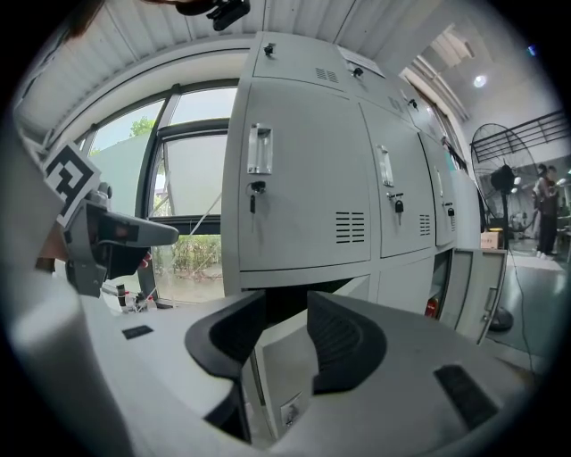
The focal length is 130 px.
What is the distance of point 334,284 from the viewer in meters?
0.251

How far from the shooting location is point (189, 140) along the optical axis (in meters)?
0.957

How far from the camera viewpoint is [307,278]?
23.3 centimetres

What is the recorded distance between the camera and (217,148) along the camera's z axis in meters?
1.010

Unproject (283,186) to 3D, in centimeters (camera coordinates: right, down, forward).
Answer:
(-0.6, -6.8, 23.0)

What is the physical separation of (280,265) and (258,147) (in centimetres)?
21.7

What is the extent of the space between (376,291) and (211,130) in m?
1.463

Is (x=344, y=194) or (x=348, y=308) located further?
(x=344, y=194)

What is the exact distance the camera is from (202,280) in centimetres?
119.3

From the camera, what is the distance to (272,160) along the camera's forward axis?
0.228 meters

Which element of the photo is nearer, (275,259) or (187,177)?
(275,259)

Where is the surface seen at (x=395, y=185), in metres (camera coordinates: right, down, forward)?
(0.277, -0.103, 0.278)

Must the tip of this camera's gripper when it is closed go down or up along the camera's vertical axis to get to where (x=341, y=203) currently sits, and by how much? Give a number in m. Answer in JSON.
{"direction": "up", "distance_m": 0.095}

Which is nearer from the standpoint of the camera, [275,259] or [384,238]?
[275,259]

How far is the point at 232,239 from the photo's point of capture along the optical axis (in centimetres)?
21.4

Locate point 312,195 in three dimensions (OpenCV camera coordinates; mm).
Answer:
(48, -54, 239)

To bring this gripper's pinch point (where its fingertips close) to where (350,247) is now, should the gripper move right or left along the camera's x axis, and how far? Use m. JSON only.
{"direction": "right", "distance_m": 0.134}

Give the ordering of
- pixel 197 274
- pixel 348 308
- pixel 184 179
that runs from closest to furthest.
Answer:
pixel 348 308, pixel 184 179, pixel 197 274

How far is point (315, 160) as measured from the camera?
0.242 metres

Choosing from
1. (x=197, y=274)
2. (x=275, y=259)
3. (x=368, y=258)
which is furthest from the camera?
(x=197, y=274)

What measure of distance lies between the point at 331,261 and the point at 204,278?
4.660 feet

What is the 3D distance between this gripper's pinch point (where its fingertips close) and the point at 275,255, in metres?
0.119

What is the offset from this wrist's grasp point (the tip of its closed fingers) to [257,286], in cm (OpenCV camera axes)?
(-4.3, 5.2, 11.1)

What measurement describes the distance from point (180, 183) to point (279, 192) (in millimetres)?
1269

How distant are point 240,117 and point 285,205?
0.207 meters

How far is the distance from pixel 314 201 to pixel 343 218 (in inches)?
2.69

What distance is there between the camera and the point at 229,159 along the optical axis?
0.216 meters
